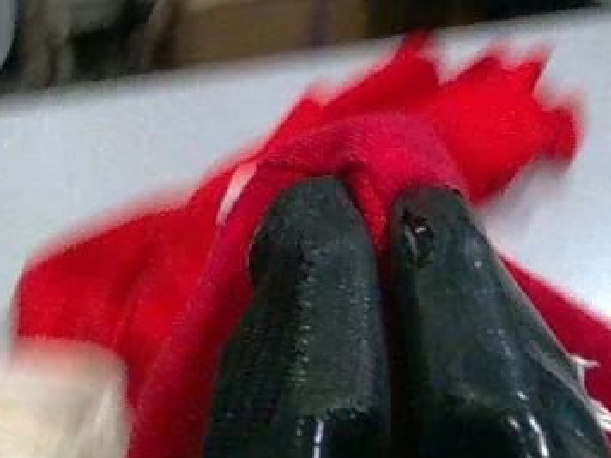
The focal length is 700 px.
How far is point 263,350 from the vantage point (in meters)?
0.063

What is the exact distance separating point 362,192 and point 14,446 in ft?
0.530

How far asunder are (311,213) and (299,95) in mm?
469

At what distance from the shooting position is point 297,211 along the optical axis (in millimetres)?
77

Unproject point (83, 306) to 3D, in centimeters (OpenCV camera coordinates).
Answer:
(-9.7, 3.4, 30.4)

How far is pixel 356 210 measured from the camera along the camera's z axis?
0.268 feet

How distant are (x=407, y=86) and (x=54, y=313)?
30.0 centimetres

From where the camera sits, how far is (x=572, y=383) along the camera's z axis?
0.062 meters

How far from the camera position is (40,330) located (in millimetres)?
300

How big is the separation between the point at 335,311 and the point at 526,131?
1.352 ft

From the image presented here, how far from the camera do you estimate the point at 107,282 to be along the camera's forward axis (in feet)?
1.031

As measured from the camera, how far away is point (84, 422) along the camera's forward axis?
0.694 ft

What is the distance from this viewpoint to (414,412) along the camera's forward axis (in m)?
0.063

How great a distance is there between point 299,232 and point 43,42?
112.5cm

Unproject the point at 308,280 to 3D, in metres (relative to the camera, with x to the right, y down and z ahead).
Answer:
(0.000, 0.005, 0.067)

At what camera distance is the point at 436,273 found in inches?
2.75

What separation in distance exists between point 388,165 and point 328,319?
0.033 m

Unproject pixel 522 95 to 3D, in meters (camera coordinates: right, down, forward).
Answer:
(0.155, -0.095, 0.487)
